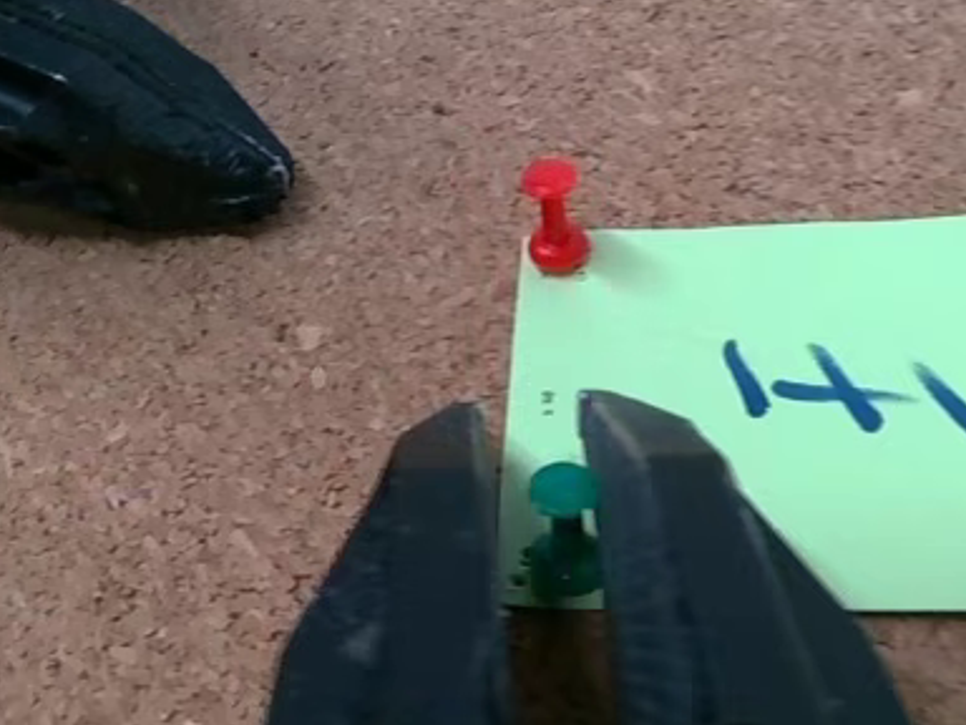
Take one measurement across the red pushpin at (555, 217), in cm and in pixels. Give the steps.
Physical span ≈ 1.5 cm
Edge pixels: (549, 160), (562, 275)
Span in the image = √((562 − 549)² + (275 − 160)²) = 116 px
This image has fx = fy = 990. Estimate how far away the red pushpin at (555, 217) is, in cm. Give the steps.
Distance = focal length × physical span / span in the image = 990 × 1.5 / 116 = 12.8 cm
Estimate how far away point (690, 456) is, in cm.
8.4
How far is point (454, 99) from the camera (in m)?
0.153
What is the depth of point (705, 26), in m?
0.151
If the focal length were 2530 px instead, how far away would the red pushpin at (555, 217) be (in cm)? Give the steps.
Distance = focal length × physical span / span in the image = 2530 × 1.5 / 116 = 32.7 cm
